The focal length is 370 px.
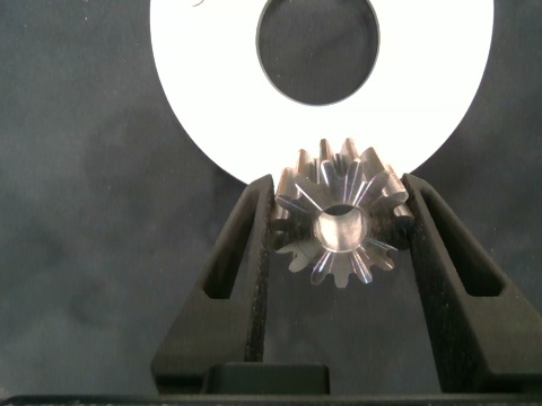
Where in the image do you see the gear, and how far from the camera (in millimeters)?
(333, 194), 105 millimeters

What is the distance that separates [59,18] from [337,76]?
0.13 meters

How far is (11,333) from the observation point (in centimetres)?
24.4

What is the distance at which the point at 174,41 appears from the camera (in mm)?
156

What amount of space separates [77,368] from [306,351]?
151mm

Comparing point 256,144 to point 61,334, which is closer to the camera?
point 256,144

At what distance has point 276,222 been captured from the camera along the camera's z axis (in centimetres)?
11.1

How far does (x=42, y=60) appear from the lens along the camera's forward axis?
0.18 m

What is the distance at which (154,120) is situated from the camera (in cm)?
18.1

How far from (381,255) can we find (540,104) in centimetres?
11.2

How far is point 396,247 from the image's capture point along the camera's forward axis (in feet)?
0.36

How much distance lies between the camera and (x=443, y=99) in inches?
5.83

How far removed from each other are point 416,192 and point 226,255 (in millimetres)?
57

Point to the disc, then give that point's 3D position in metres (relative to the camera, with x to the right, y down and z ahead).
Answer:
[431, 102], at (0.068, -0.043, 0.149)

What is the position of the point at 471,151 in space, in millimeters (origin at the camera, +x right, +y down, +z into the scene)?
(93, -24, 163)

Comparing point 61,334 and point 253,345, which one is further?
point 61,334

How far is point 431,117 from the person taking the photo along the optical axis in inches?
5.96

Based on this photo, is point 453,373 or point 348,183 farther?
point 348,183

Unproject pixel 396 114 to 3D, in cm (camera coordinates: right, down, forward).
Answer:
(5.4, -3.8, 15.3)
